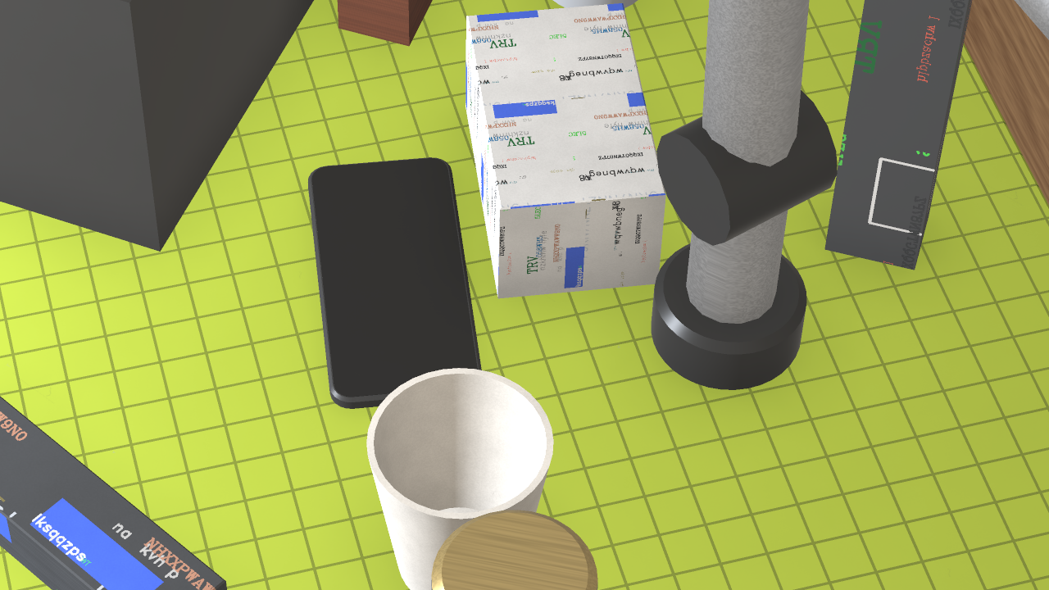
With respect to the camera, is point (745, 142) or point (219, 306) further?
point (219, 306)

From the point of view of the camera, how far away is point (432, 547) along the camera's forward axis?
1196 mm

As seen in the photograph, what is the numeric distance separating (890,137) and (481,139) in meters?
0.200

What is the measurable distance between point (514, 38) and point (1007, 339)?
0.917 feet

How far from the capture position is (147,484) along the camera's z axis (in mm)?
1284

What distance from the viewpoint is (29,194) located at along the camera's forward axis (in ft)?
4.517

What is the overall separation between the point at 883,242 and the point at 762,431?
4.80 inches

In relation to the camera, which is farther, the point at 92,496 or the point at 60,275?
the point at 60,275

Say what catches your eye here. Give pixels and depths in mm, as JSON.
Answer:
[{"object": "phone", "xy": [389, 276], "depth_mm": 1354}, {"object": "cup", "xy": [454, 459], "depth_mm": 1253}]

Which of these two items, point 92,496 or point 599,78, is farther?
point 599,78

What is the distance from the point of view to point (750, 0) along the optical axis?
1151 mm

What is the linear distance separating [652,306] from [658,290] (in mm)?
15

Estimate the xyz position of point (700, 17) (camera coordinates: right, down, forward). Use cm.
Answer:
(9.3, -14.6, 148.2)

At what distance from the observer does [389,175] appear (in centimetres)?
139.5

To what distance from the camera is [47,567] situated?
1.232 metres

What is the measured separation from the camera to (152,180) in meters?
1.333

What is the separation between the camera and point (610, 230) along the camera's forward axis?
132.9 centimetres

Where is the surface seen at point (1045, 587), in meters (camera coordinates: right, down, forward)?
(0.233, 0.131, 1.259)
